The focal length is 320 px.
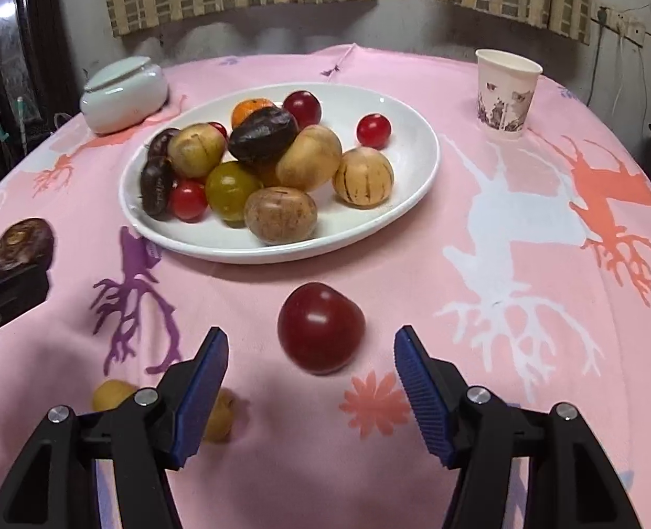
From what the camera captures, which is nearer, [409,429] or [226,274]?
[409,429]

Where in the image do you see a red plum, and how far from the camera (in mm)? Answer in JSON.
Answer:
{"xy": [321, 326], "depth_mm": 133}

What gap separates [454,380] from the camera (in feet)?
0.28

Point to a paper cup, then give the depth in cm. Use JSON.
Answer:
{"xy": [507, 93], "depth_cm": 24.2}

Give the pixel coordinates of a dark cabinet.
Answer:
(18,28)

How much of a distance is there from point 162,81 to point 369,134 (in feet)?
1.09

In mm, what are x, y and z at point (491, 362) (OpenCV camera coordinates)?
(84, 51, 144)

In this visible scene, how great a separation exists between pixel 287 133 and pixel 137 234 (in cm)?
13.2

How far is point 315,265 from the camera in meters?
0.19

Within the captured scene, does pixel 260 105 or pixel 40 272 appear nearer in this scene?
pixel 40 272

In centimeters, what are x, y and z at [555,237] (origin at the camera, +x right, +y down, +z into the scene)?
(16.6, -1.7, 18.9)

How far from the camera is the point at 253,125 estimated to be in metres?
0.18

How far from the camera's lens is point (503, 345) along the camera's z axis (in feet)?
0.49

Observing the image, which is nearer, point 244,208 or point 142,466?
point 142,466

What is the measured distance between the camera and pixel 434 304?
6.69 inches

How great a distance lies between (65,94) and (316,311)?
1549 millimetres

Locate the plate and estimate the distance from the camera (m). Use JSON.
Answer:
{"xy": [414, 197], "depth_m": 0.176}

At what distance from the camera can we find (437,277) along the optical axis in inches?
7.13

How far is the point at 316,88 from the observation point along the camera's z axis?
12.21 inches

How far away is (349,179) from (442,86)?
27.9 cm

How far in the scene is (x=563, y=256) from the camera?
17.7 centimetres
